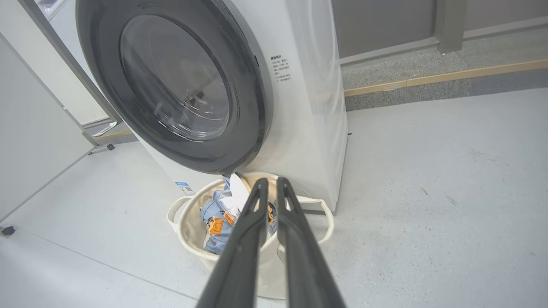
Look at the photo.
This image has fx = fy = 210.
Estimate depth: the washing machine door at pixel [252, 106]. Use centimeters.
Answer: 41 centimeters
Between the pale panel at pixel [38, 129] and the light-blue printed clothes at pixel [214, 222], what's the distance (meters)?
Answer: 2.01 meters
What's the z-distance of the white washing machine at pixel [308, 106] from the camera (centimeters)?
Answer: 42 centimeters
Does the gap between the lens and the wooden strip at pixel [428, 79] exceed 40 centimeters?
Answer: Yes
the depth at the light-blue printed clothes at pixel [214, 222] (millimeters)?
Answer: 499 millimeters
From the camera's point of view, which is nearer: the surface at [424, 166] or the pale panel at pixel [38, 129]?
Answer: The surface at [424, 166]
